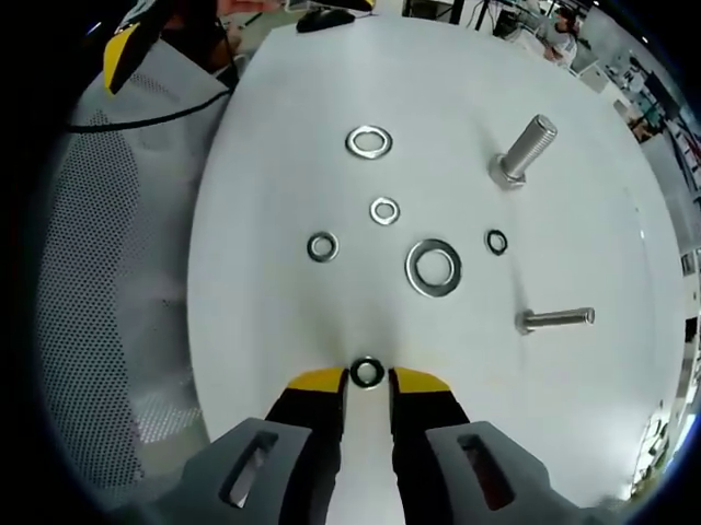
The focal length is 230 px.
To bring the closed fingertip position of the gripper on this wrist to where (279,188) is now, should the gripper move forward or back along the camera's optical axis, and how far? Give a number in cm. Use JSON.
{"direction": "forward", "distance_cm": 2.2}

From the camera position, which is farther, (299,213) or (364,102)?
(364,102)

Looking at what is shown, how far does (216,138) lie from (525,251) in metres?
0.278

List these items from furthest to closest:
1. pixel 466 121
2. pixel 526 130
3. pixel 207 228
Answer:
pixel 466 121, pixel 207 228, pixel 526 130

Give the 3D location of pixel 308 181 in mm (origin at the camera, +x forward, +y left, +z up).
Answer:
(148, 35, 59)

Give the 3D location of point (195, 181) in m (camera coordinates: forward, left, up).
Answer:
(0.162, 0.149, 0.079)

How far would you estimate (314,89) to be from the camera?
0.573 ft

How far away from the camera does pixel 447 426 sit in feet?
0.198

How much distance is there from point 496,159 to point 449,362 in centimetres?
15.1

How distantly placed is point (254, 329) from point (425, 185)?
0.144m

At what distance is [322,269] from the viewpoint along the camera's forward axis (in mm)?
134

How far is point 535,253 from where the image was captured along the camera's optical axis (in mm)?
135

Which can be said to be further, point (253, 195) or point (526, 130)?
point (253, 195)

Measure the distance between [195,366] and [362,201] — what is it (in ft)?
0.528

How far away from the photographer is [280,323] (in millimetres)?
127

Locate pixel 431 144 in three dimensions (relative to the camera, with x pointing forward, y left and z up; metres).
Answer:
(0.155, -0.055, 0.095)

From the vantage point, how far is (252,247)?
0.138 meters

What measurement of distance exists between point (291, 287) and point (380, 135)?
129 mm

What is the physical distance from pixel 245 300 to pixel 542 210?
231 millimetres

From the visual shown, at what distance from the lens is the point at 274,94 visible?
0.175m

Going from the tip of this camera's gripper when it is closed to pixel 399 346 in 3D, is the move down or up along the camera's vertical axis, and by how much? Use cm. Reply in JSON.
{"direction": "up", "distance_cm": 1.8}

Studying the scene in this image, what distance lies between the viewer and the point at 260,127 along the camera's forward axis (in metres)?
0.163

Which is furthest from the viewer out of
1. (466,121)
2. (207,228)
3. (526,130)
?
(466,121)

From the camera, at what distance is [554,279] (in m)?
0.130

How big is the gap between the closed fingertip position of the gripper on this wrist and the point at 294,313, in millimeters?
55

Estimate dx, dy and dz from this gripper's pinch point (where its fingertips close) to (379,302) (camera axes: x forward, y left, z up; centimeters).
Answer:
(0.4, -0.7, 4.2)

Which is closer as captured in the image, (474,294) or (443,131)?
(474,294)
